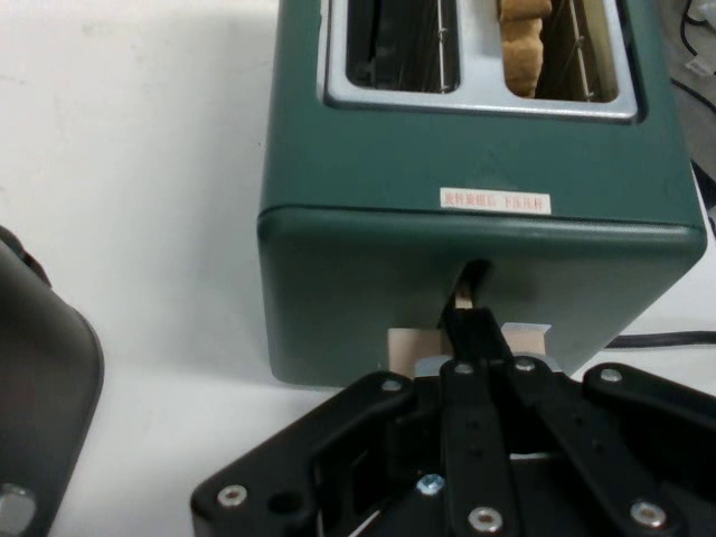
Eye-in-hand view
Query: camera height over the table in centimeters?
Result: It's 31cm up.
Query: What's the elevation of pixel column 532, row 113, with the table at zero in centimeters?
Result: Its height is 16cm.
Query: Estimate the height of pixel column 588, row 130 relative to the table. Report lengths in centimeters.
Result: Its height is 16cm.
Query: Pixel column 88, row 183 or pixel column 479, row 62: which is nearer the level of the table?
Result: It's pixel column 88, row 183.
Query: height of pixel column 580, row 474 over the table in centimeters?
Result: Its height is 21cm.
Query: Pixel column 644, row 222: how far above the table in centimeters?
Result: It's 16cm up.
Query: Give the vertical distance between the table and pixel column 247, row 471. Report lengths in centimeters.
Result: It's 19cm up.
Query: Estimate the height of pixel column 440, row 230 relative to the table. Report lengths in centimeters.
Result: Its height is 16cm.
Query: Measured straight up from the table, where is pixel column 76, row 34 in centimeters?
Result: It's 0cm up.
